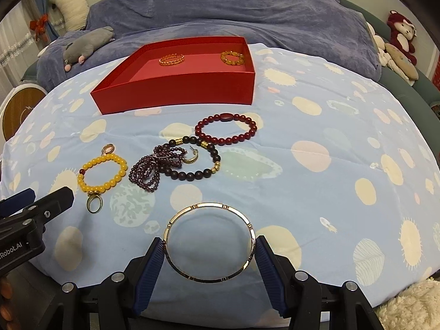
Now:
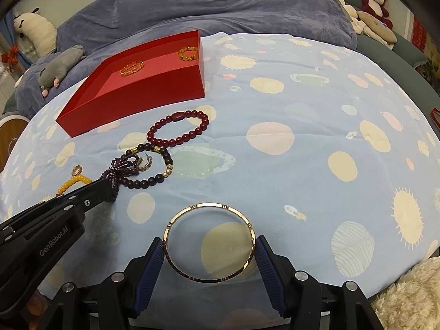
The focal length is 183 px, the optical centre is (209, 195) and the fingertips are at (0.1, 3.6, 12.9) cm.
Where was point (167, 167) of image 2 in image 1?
[215, 164]
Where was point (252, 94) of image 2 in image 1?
[295, 112]
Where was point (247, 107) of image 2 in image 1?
[291, 124]
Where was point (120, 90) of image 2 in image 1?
[163, 79]
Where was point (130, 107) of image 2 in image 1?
[172, 98]
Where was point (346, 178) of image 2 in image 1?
[367, 202]
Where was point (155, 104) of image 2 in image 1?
[199, 100]
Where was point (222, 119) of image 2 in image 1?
[268, 129]
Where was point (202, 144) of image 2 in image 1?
[251, 149]
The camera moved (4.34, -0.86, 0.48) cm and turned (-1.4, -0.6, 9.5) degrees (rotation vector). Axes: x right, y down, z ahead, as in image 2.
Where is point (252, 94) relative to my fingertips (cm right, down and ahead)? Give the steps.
Same point in image 1: (295, 112)
Lens distortion: too large to triangulate
Depth ~ 20.3 cm
Right of the camera ~ 5.5 cm
Down from the camera ~ -12.9 cm
Offset = (right, down, depth) - fingertips = (5.5, -12.9, 20.3) - (0.1, 3.6, 12.9) = (5.4, -16.5, 7.4) cm
Between the fingers? no
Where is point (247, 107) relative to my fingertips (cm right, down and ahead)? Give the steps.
Same point in image 1: (291, 124)
Lens distortion: too large to triangulate
Depth ~ 19.2 cm
Right of the camera ~ 4.4 cm
Down from the camera ~ -10.2 cm
Offset = (right, down, depth) - fingertips = (4.4, -10.2, 19.2) - (0.1, 3.6, 12.9) = (4.3, -13.8, 6.3) cm
Between the fingers? no
